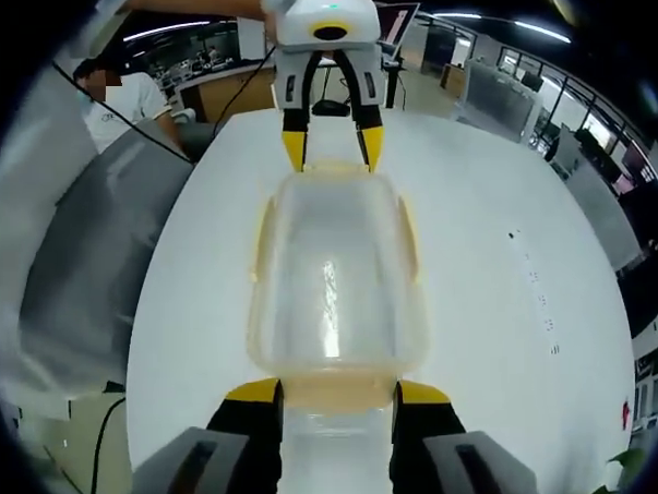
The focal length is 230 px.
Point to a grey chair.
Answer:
[94,252]

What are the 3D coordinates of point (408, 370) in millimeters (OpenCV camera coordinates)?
(80, 123, 197)

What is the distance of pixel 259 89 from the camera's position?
1548 mm

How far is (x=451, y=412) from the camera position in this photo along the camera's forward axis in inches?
2.38

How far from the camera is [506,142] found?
584 mm

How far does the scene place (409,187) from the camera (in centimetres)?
35.9

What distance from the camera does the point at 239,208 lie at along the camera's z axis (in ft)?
1.072

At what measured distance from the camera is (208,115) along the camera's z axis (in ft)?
5.615

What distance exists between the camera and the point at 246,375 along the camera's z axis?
0.193 metres

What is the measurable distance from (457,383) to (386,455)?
4.19 inches

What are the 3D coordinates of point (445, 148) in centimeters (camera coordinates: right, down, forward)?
(27.3, -24.0, 46.0)

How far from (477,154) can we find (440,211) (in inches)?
12.25

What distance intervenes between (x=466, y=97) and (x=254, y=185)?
132.0cm

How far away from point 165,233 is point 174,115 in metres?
1.088

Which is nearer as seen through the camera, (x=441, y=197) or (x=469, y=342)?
(x=469, y=342)

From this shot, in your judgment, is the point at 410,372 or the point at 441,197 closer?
the point at 410,372

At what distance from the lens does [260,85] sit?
4.972ft

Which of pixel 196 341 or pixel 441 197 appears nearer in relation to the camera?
pixel 196 341
